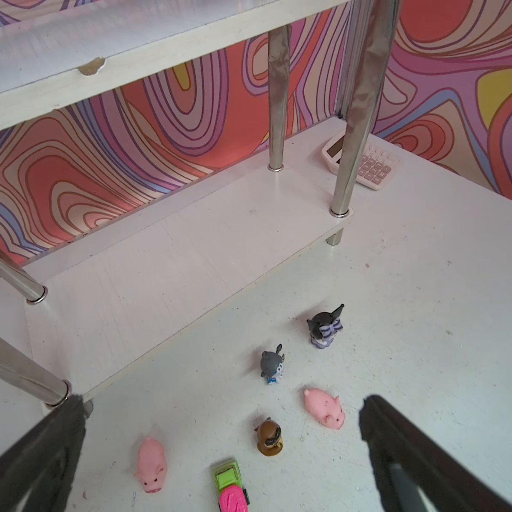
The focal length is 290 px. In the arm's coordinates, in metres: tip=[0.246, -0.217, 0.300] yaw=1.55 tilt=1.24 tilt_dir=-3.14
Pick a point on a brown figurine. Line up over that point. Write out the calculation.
Brown figurine: pixel (269, 436)
Spot straight below the gripper: (242, 501)
Error right in the image ≈ 0.033 m
Error up in the image ≈ 0.049 m
Image right, in the arm's axes = (cos(yaw), sin(yaw)) = (cos(1.55), sin(1.55)) = (0.021, 1.000)
Image up, in the arm's axes = (-sin(yaw), cos(yaw)) = (-1.000, 0.021)
Move = error right × image right + error up × image up = 0.033 × (0.021, 1.000) + 0.049 × (-1.000, 0.021) = (-0.048, 0.034) m
Target = tip + move = (0.246, -0.217) + (-0.048, 0.034) = (0.198, -0.183) m
Length of the move = √((-0.048)² + 0.034²) = 0.059 m
Lined up to begin with (within 0.02 m)? 0.059 ≥ 0.02, so no
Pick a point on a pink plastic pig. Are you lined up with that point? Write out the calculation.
Pink plastic pig: pixel (324, 406)
Spot straight below the gripper: (242, 501)
Error right in the image ≈ 0.098 m
Error up in the image ≈ 0.078 m
Image right, in the arm's axes = (cos(yaw), sin(yaw)) = (cos(1.55), sin(1.55)) = (0.021, 1.000)
Image up, in the arm's axes = (-sin(yaw), cos(yaw)) = (-1.000, 0.021)
Move = error right × image right + error up × image up = 0.098 × (0.021, 1.000) + 0.078 × (-1.000, 0.021) = (-0.076, 0.100) m
Target = tip + move = (0.246, -0.217) + (-0.076, 0.100) = (0.170, -0.117) m
Length of the move = √((-0.076)² + 0.100²) = 0.126 m
Lined up (within 0.02 m)? 0.126 ≥ 0.02, so no
